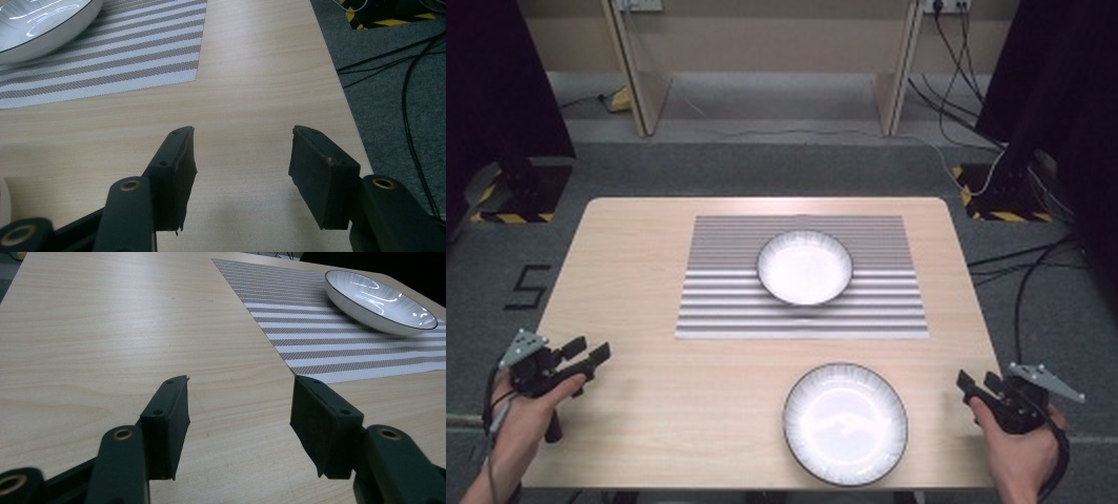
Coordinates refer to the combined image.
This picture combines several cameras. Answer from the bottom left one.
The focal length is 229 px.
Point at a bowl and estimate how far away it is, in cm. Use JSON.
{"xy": [379, 301], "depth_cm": 41.7}
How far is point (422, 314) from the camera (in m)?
0.367
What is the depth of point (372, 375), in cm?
26.1
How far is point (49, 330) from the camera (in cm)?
19.0
